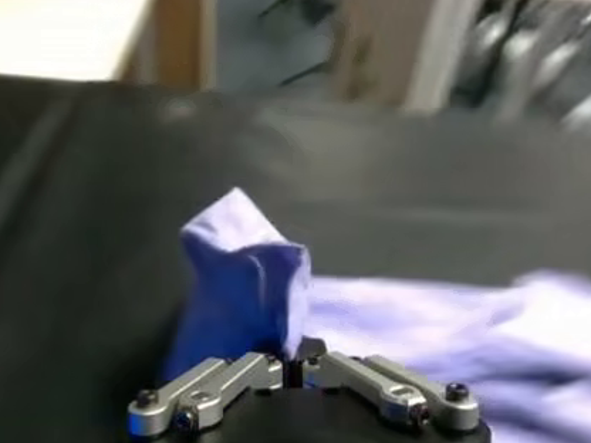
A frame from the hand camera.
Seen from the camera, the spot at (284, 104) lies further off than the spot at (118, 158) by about 5.0 in.
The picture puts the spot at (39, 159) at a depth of 16.8 in.
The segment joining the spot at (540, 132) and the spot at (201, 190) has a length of 17.6 in.
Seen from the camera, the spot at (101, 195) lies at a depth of 15.8 in.
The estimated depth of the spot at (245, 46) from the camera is 112.0 in.
